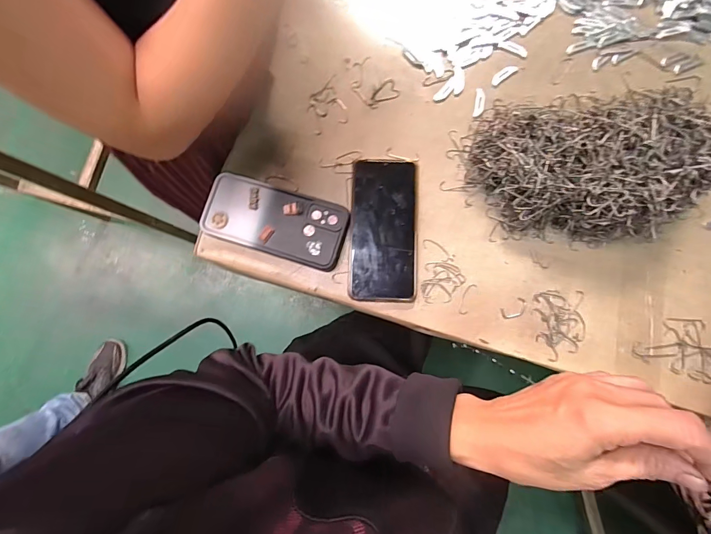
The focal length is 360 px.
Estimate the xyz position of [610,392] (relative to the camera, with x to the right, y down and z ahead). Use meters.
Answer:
(0.157, 0.077, 0.224)

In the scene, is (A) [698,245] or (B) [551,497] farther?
(B) [551,497]

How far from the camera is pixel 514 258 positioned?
1.383 feet

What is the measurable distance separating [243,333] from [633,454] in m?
1.15

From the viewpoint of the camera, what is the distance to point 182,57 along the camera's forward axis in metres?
0.26

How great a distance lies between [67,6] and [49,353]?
4.641 feet

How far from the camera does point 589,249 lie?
0.41 m

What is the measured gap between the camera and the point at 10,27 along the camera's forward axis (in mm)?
192

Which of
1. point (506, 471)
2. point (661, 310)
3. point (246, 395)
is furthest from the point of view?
point (661, 310)

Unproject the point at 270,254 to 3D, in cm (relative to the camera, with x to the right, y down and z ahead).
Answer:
(-10.2, -1.5, 43.3)

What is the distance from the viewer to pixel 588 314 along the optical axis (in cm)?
40.8

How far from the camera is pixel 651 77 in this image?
1.437ft

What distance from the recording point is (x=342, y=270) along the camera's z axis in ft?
1.42

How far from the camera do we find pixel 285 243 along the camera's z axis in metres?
0.43

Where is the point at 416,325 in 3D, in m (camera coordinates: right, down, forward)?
(0.071, 0.068, 0.424)

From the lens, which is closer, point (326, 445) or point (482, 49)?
point (326, 445)

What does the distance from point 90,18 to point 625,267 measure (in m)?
0.53

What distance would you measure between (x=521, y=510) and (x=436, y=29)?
128.6 centimetres

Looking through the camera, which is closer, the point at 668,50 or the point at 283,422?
the point at 283,422

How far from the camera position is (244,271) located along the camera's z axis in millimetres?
441

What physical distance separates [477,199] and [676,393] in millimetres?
300

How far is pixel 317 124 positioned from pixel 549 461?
1.363 ft

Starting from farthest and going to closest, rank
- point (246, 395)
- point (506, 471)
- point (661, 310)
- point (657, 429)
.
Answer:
point (661, 310) → point (246, 395) → point (506, 471) → point (657, 429)
